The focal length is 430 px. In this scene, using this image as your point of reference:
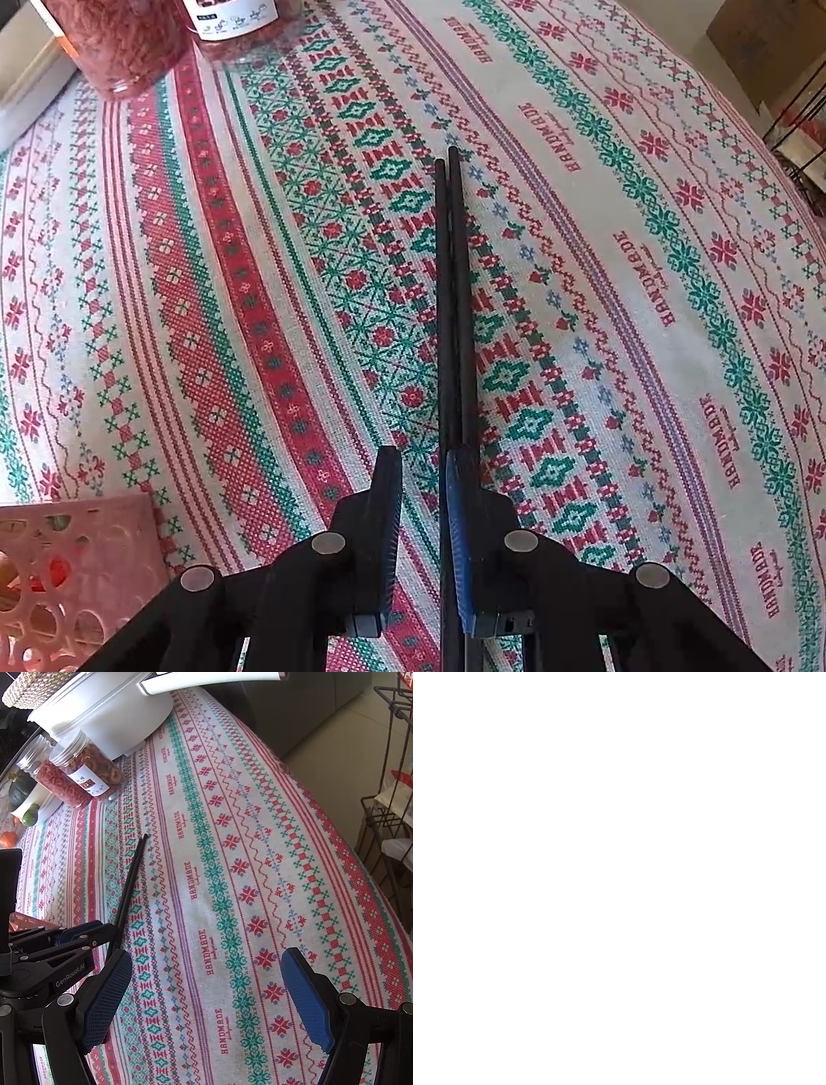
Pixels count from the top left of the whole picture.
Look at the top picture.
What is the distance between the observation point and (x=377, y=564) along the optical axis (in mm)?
76

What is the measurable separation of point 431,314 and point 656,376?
8.0cm

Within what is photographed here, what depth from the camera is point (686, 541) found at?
0.378 ft

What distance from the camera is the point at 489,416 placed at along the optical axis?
0.128m

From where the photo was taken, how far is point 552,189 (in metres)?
0.147

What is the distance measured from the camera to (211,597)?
62 millimetres

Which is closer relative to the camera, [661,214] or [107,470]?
[107,470]

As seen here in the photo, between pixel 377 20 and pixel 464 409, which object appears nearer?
pixel 464 409

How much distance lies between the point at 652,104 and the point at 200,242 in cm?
20.7

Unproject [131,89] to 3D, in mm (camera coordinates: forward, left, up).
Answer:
(158, 144, 127)

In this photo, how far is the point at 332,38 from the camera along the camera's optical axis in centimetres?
16.7

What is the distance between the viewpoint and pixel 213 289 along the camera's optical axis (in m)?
0.139

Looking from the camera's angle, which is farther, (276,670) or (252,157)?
(252,157)

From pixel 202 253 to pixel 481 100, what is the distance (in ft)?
0.411

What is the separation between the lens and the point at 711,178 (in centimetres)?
14.9

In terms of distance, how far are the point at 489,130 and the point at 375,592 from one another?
158 millimetres

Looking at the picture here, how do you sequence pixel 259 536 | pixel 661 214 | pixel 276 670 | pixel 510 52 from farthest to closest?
pixel 510 52, pixel 661 214, pixel 259 536, pixel 276 670

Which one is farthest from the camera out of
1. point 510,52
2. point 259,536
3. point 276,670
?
point 510,52

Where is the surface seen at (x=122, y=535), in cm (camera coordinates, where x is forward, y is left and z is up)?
(10.6, 9.7, -6.4)

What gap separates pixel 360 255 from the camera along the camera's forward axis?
0.141m

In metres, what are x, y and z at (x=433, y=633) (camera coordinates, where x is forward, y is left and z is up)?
(0.112, -0.006, -0.094)

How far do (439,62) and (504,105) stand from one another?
0.122 feet

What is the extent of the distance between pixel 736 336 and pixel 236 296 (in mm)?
186
